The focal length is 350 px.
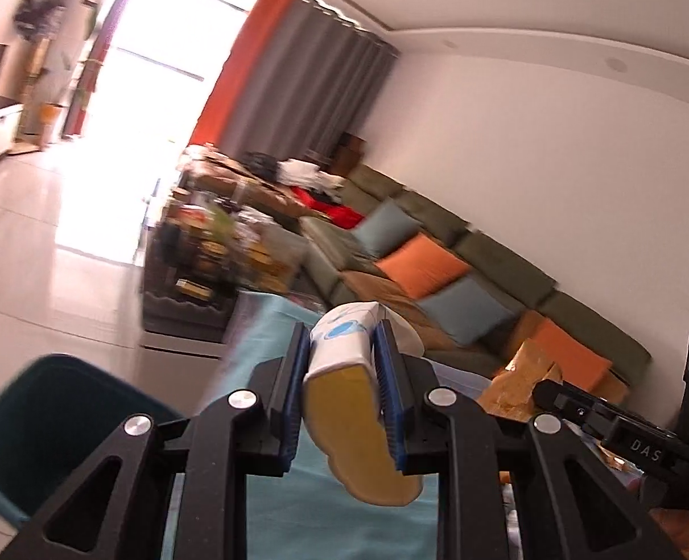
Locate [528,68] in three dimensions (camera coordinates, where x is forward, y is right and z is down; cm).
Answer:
(214.6, 151.4, -166.6)

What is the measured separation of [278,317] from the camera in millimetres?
451

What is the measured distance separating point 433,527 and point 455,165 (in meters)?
2.78

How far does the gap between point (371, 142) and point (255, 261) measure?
9.839 feet

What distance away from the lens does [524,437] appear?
6.8 centimetres

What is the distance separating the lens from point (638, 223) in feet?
4.75

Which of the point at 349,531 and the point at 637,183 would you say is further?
the point at 637,183

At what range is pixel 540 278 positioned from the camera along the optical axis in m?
1.77

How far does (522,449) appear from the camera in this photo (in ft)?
0.21

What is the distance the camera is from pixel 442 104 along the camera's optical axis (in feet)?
9.42

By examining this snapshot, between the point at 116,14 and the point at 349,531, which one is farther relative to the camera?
the point at 116,14

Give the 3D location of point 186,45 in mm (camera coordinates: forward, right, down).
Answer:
(2729, -1651, -2381)

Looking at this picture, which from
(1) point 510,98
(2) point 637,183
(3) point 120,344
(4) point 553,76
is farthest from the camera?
(1) point 510,98

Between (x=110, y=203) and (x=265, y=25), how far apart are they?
2.38m

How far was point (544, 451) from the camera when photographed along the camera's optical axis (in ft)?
0.19

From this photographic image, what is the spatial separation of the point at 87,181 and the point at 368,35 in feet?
10.79

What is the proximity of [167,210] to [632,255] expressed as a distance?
2.31 m

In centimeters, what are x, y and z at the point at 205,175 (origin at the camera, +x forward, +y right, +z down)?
(205.3, -90.3, -66.3)

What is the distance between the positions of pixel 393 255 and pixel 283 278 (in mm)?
1180

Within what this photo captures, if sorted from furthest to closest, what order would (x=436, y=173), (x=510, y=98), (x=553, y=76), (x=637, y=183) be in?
(x=436, y=173)
(x=510, y=98)
(x=553, y=76)
(x=637, y=183)

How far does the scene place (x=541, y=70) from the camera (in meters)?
2.05

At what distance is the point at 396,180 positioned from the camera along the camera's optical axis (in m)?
3.16

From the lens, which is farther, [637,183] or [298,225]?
[298,225]
